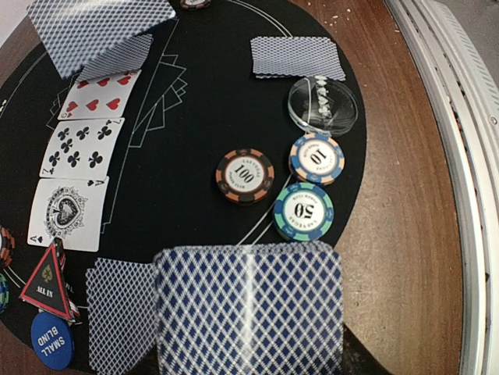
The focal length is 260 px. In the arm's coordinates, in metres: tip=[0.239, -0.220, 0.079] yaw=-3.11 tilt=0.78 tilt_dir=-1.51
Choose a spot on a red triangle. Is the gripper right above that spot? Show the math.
Red triangle: pixel (59, 308)
Going straight down, the gripper lands at: (259, 331)
Error right in the picture ≈ -0.148 m
Error up in the picture ≈ -0.012 m (measured parallel to the ground, though from here the point appears above the landing spot)
Picture right, in the arm's axes = (cos(yaw), sin(yaw)) = (cos(-3.11), sin(-3.11)) = (-1.000, -0.032)
Picture up, in the arm's axes = (-sin(yaw), cos(yaw)) = (0.032, -1.000)
Move = error right × picture right + error up × picture up = -0.148 × (-1.000, -0.032) + (-0.012) × (0.032, -1.000) = (0.148, 0.017) m
Goal = tip + move = (0.239, -0.220) + (0.148, 0.017) = (0.387, -0.203) m
Distance to move = √(0.148² + 0.017²) = 0.149 m
Lined up (within 0.02 m)? 0.149 ≥ 0.02, so no
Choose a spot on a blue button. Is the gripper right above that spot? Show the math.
Blue button: pixel (52, 341)
Going straight down, the gripper lands at: (259, 331)
Error right in the picture ≈ -0.162 m
Error up in the picture ≈ -0.043 m
Picture right, in the arm's axes = (cos(yaw), sin(yaw)) = (cos(-3.11), sin(-3.11)) = (-1.000, -0.032)
Picture up, in the arm's axes = (-sin(yaw), cos(yaw)) = (0.032, -1.000)
Move = error right × picture right + error up × picture up = -0.162 × (-1.000, -0.032) + (-0.043) × (0.032, -1.000) = (0.161, 0.048) m
Goal = tip + move = (0.239, -0.220) + (0.161, 0.048) = (0.400, -0.172) m
Distance to move = √(0.161² + 0.048²) = 0.168 m
Lined up (within 0.02 m)? 0.168 ≥ 0.02, so no
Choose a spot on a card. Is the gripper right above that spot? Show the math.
Card: pixel (79, 152)
Going straight down, the gripper lands at: (259, 331)
Error right in the picture ≈ -0.162 m
Error up in the picture ≈ 0.119 m
Picture right, in the arm's axes = (cos(yaw), sin(yaw)) = (cos(-3.11), sin(-3.11)) = (-1.000, -0.032)
Picture up, in the arm's axes = (-sin(yaw), cos(yaw)) = (0.032, -1.000)
Move = error right × picture right + error up × picture up = -0.162 × (-1.000, -0.032) + 0.119 × (0.032, -1.000) = (0.166, -0.114) m
Goal = tip + move = (0.239, -0.220) + (0.166, -0.114) = (0.405, -0.334) m
Distance to move = √(0.166² + (-0.114)²) = 0.201 m
Lined up (within 0.02 m)? 0.201 ≥ 0.02, so no
